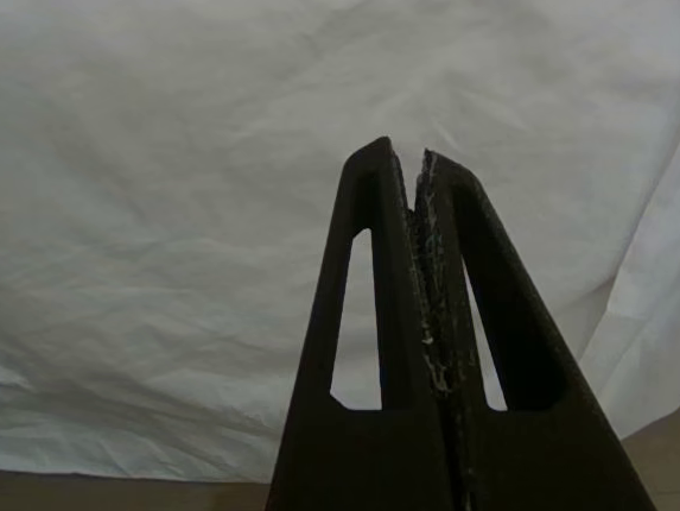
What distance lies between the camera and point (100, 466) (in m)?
0.561

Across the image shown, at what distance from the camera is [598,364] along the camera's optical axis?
1.310ft

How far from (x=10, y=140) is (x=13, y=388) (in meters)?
0.194

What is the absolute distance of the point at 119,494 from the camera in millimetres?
798

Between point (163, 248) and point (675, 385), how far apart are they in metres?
0.280

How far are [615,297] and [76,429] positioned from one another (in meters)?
0.369

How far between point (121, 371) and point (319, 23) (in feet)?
0.772

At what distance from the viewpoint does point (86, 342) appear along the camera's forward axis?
45.4cm

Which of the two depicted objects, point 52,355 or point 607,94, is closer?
point 607,94

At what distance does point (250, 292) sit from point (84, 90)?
0.137 m

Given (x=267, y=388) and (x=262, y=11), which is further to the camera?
(x=267, y=388)

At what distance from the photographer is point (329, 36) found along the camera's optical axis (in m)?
0.373

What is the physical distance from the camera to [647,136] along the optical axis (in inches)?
14.71

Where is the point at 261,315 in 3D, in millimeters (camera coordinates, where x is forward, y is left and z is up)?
(434, 44, -33)

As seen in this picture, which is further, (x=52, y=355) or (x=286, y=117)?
(x=52, y=355)

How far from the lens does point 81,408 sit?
50.9 cm

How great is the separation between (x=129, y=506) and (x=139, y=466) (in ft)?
0.876

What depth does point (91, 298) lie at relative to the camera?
439 mm

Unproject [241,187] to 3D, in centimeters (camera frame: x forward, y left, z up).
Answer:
(40.0, 5.1, 3.6)

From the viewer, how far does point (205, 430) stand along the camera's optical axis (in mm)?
497

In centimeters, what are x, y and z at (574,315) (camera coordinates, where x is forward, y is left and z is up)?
(40.6, -12.4, -3.2)
